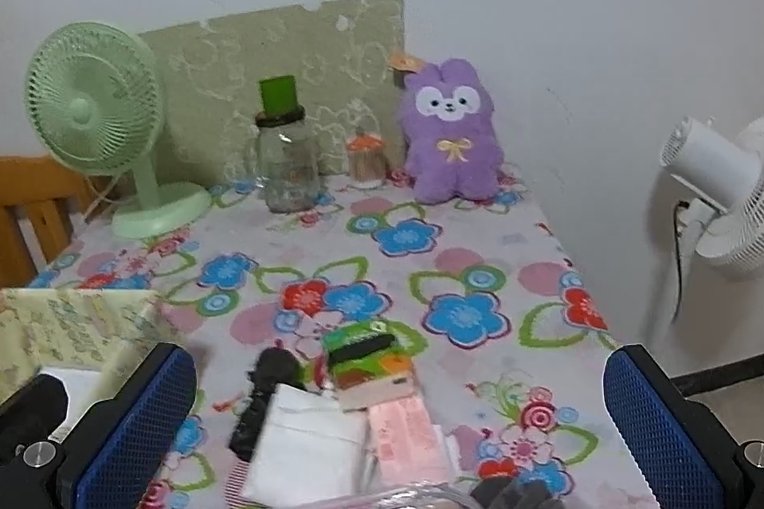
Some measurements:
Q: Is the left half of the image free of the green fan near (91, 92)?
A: No
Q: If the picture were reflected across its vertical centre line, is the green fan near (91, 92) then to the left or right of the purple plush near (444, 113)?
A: Right
